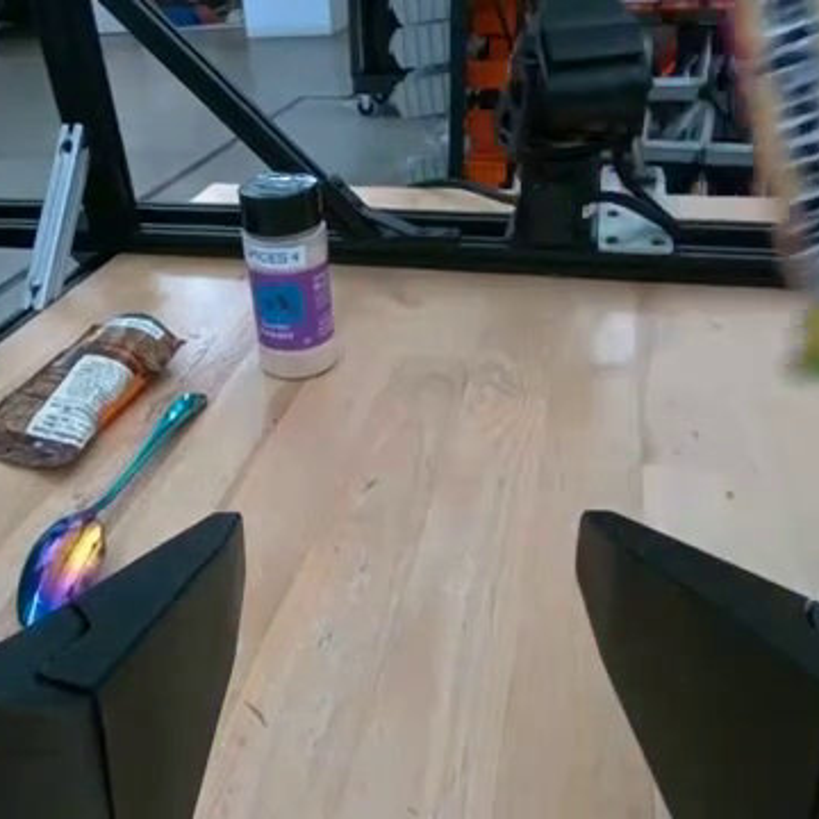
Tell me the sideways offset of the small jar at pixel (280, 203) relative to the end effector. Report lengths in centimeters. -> left: 4.1
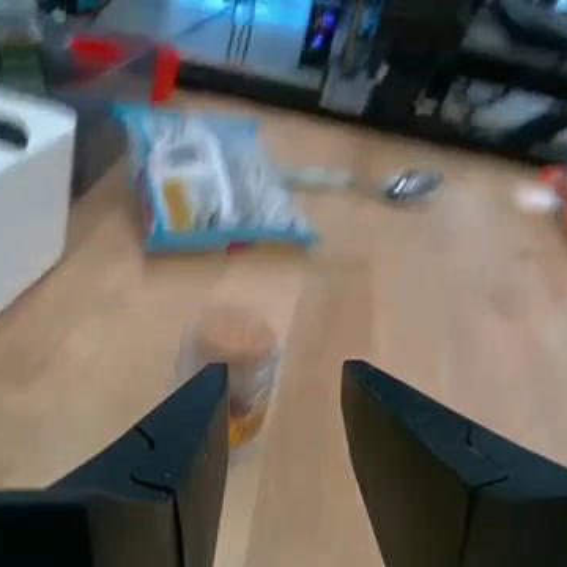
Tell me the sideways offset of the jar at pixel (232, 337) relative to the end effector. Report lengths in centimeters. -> left: 1.1
